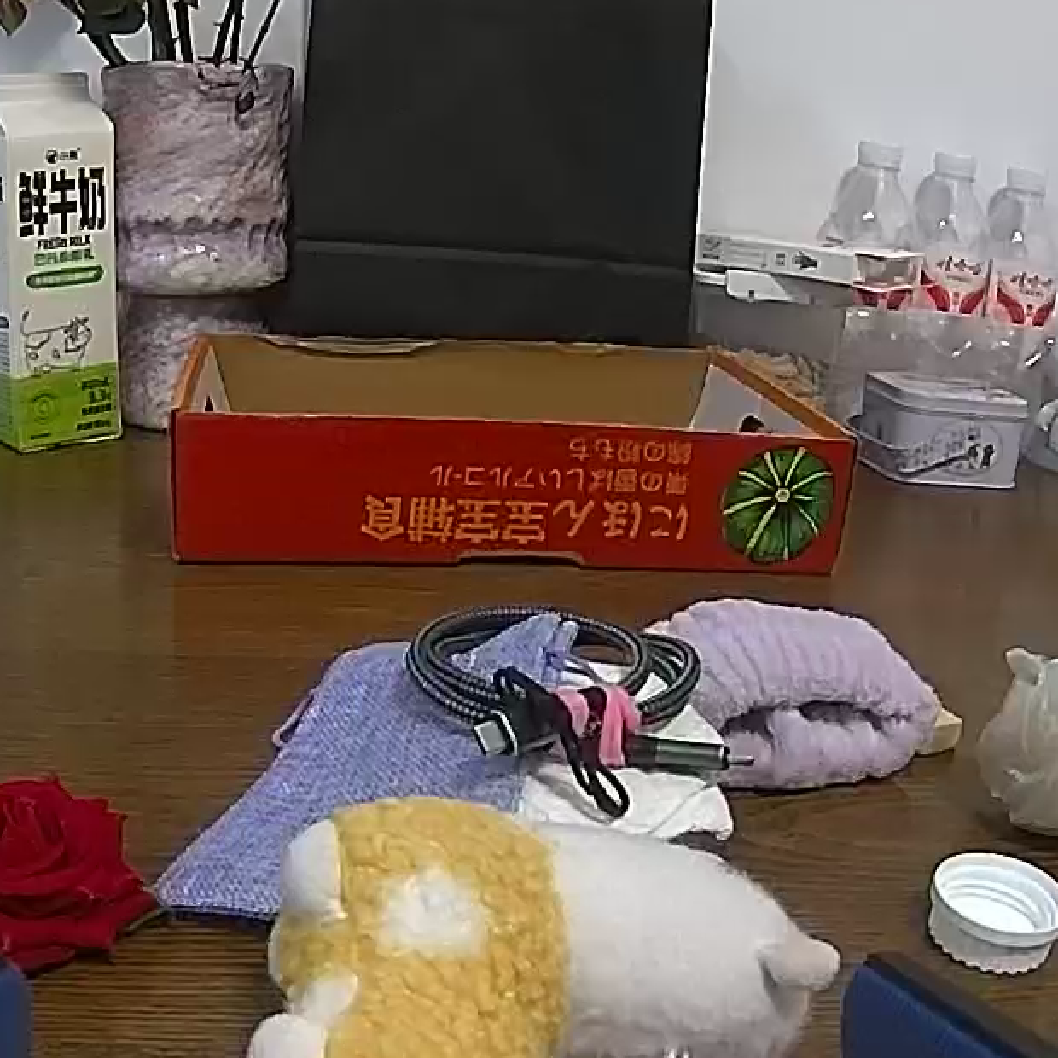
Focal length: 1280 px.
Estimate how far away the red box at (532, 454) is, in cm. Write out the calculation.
Physical size ≈ 32.3 cm
Endpoints: (172, 446), (854, 462)
Size in the image = √((854 - 172)² + (462 - 446)²) = 682 px
Distance = focal length · physical size / size in the image = 1280 · 32.3 / 682 = 60.6 cm
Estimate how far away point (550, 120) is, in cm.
74.3
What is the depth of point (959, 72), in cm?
83.4
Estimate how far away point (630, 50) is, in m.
0.721
